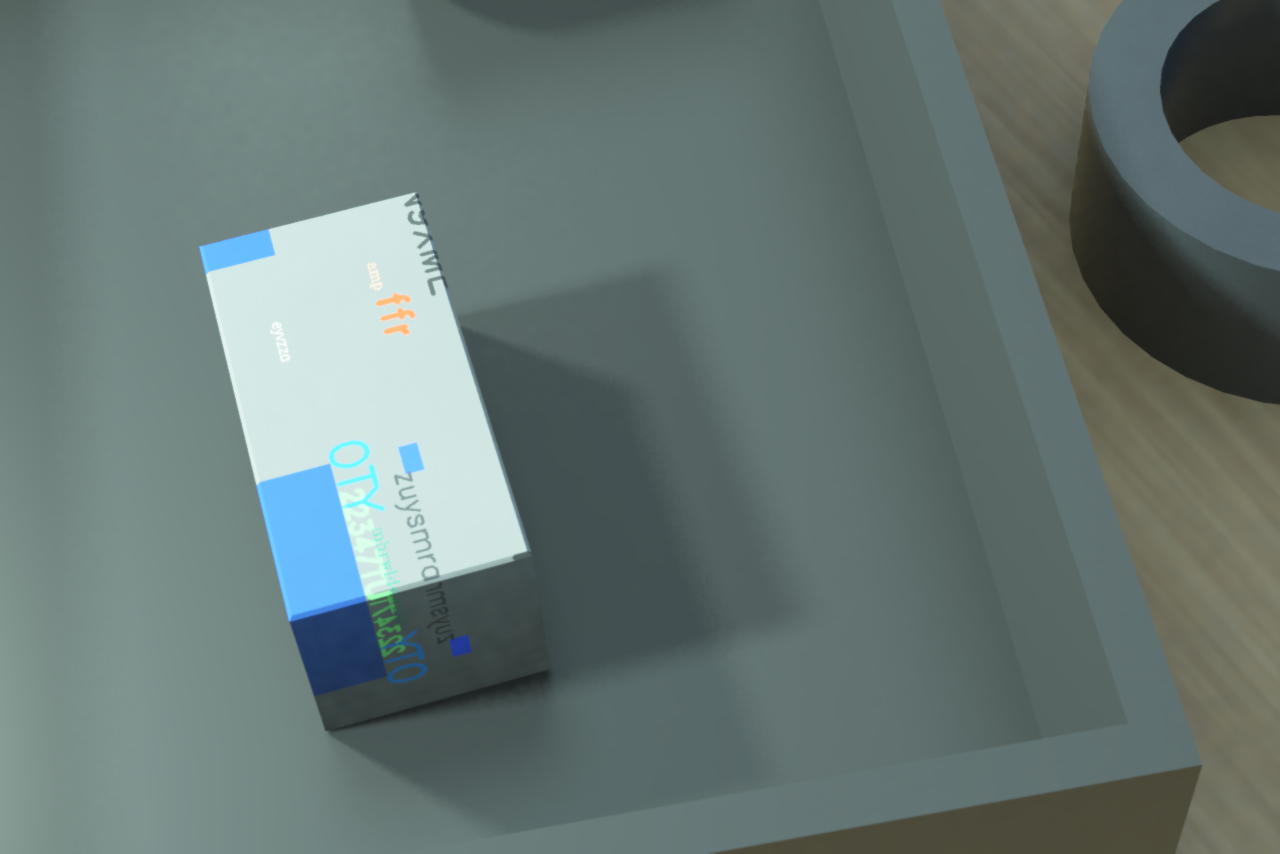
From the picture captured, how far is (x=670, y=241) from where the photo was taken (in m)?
0.603

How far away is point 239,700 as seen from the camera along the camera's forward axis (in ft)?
1.752

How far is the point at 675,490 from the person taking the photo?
22.06 inches

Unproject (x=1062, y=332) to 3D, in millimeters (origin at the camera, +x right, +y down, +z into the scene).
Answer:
(102, -23, 585)

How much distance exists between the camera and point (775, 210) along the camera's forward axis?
607 millimetres

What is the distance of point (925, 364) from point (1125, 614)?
0.447 ft

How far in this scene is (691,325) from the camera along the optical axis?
588mm

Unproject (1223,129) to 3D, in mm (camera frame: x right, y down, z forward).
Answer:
(150, -76, 620)

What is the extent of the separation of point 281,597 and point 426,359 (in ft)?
0.224

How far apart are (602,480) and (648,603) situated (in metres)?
0.035

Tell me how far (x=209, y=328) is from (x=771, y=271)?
139mm

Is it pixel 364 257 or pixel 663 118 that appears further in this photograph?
pixel 663 118

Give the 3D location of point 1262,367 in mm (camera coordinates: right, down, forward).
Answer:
(144, -14, 560)

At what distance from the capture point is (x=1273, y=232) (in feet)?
1.766

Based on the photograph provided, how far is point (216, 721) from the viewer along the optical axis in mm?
531

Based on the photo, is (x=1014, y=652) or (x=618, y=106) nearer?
(x=1014, y=652)

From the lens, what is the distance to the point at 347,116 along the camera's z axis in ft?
2.076

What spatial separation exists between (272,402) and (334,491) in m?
0.028

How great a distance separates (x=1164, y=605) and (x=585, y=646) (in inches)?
5.10

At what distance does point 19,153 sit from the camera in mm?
631
